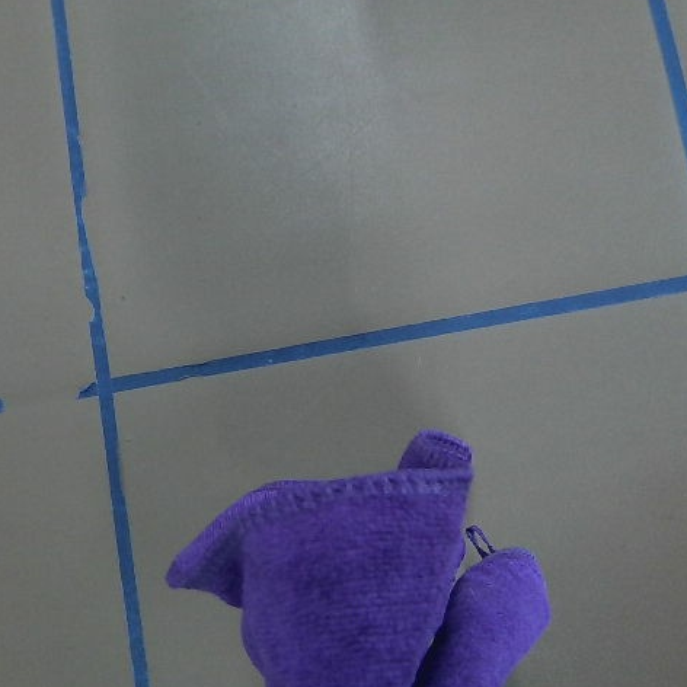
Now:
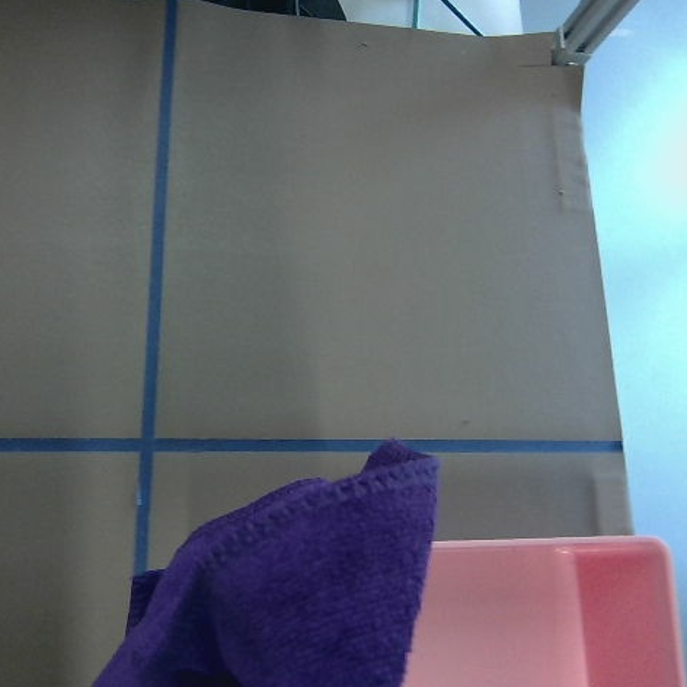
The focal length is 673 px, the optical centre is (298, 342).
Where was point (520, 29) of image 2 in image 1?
out of view
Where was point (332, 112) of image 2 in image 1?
out of view
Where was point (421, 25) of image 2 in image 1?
out of view
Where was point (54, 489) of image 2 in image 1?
[627, 346]
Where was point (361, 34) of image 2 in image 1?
out of view
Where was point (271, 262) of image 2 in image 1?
out of view
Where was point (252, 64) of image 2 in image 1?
out of view
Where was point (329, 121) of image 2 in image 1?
out of view
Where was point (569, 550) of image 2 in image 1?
out of view
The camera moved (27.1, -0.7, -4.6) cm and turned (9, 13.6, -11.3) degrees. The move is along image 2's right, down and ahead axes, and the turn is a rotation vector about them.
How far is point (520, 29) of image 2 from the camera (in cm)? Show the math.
Same point in image 1: out of view, so can't triangulate
Depth ≈ 68.4 cm
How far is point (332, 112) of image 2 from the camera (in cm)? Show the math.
Same point in image 1: out of view, so can't triangulate
Depth ≈ 61.3 cm
